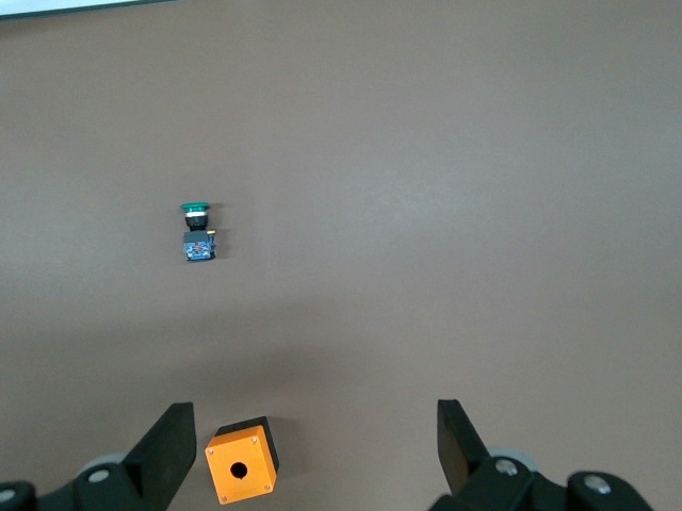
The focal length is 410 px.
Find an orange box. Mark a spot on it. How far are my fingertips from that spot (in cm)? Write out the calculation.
Where the fingertips would meet: pixel (316, 407), depth ≈ 16.4 cm
Orange box: pixel (240, 452), depth ≈ 53.6 cm
Forward = object depth − fingertip depth = 53.6 − 16.4 = 37.2 cm
Right of the fingertips ≈ -12.4 cm
Down from the fingertips ≈ 19.7 cm
Distance = √(forward² + right² + down²) = √(37.2² + (-12.4)² + 19.7²) = 43.9 cm
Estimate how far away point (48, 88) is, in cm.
57.4
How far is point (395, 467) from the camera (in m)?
0.603
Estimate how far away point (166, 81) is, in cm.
57.5
